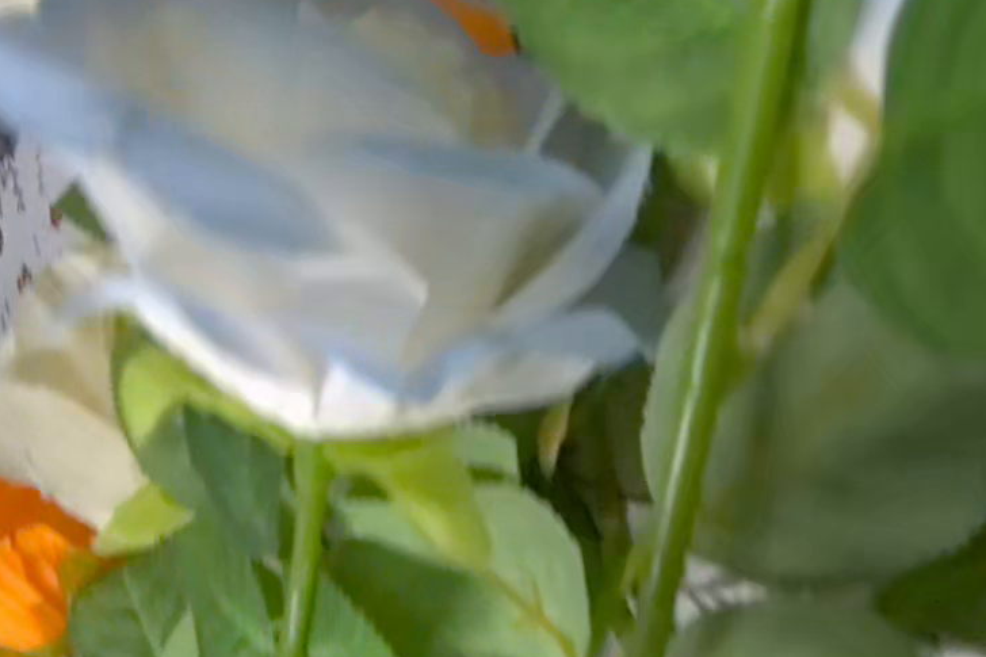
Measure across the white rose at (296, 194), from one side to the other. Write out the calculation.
Physical size ≈ 4.7 cm
Opposite edges: (185, 361), (426, 0)
Size in pixels = √((426 − 185)² + (361 − 0)²) = 434 px
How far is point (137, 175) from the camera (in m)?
0.08
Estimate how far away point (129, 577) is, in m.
0.27
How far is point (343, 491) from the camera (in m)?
0.14
